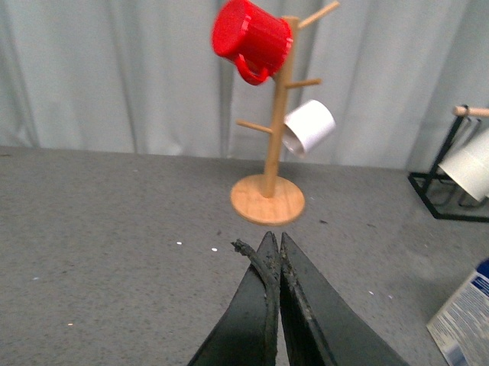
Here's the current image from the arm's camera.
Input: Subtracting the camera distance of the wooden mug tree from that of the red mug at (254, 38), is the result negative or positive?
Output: negative
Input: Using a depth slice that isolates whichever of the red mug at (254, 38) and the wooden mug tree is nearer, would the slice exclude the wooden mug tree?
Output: yes
